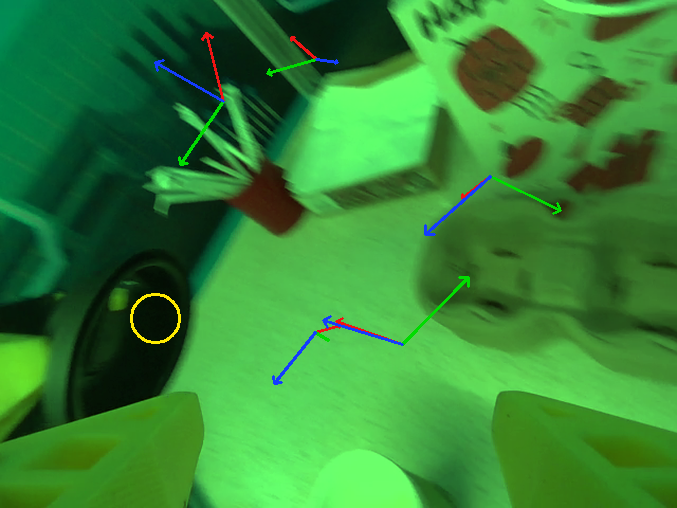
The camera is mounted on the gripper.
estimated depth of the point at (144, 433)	7 centimetres
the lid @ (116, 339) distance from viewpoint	21 centimetres
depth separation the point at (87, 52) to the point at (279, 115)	24 centimetres
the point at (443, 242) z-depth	35 centimetres
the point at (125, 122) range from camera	68 centimetres
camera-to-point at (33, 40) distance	58 centimetres
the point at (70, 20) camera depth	60 centimetres
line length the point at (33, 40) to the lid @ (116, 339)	61 centimetres
